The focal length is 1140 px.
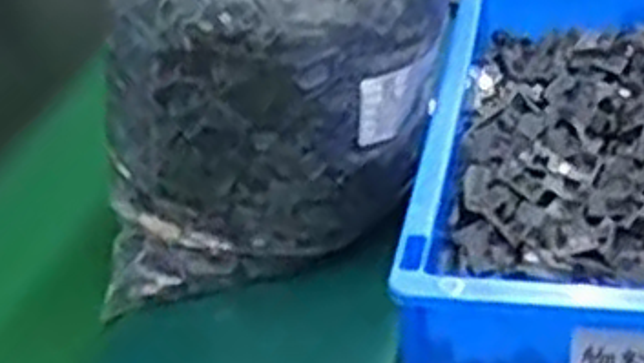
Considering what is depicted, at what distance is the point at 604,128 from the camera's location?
0.552 metres

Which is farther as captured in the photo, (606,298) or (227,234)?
(227,234)

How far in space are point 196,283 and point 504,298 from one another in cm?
17.3

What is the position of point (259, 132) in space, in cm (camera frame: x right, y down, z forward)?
(-2.6, -2.1, 49.2)

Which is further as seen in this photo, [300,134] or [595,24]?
[595,24]

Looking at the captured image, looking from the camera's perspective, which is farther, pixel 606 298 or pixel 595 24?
pixel 595 24

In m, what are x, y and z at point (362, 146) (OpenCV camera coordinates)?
(0.018, -0.015, 0.506)

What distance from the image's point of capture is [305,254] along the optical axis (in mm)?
542

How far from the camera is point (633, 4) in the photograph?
65.4 cm

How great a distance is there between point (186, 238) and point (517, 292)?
0.584ft

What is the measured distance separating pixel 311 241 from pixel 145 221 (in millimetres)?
79

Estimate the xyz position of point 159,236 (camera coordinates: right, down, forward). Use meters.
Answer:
(-0.075, 0.025, 0.545)

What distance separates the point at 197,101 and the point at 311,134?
0.163ft

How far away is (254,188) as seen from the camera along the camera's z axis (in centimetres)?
51.2

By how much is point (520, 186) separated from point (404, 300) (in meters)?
0.118

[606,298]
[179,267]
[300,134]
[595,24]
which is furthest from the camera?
[595,24]

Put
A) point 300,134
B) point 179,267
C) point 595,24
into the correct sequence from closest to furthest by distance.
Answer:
point 300,134
point 179,267
point 595,24

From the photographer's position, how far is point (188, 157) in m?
0.508

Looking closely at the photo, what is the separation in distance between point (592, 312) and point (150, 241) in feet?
0.712

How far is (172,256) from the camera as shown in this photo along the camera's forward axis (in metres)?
0.544

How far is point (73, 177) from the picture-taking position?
70.0cm

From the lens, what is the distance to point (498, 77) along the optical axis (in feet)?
2.092

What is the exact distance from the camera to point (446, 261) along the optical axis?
501mm
